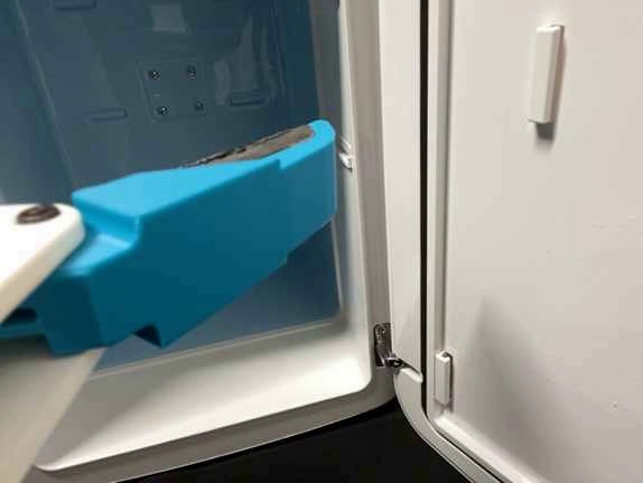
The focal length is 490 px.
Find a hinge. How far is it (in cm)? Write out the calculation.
Pixel: (387, 359)
Opposite edges: (376, 325), (391, 366)
Apparent span = √((391 − 376)² + (366 − 325)²) = 44 px
Physical span ≈ 2.9 cm
Depth = focal length × physical span / apparent span = 490 × 2.9 / 44 = 32.3 cm
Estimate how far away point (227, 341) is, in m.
0.365
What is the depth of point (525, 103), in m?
0.190
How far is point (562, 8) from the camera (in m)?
0.168
